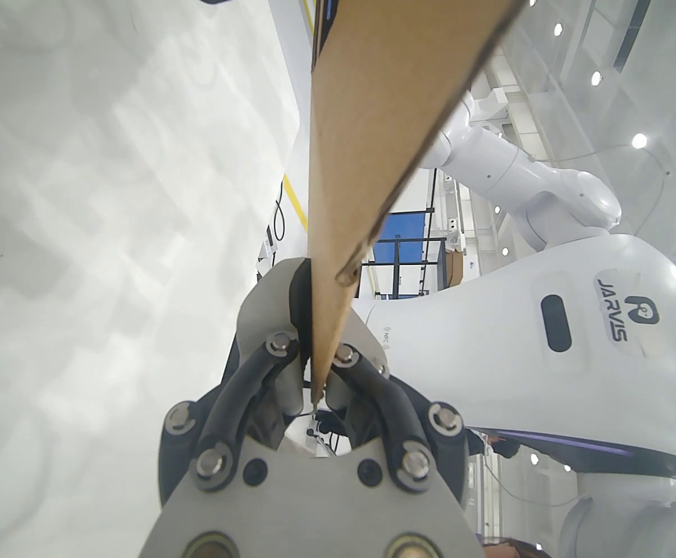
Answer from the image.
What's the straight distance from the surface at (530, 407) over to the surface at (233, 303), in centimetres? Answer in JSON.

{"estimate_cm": 39.2}

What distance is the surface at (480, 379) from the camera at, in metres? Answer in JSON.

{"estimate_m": 0.352}

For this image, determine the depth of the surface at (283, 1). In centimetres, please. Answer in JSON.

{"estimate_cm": 185.1}

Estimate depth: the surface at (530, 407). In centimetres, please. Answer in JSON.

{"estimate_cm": 31.2}

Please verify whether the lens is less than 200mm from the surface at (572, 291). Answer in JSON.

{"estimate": false}

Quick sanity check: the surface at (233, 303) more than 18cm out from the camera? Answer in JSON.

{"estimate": true}

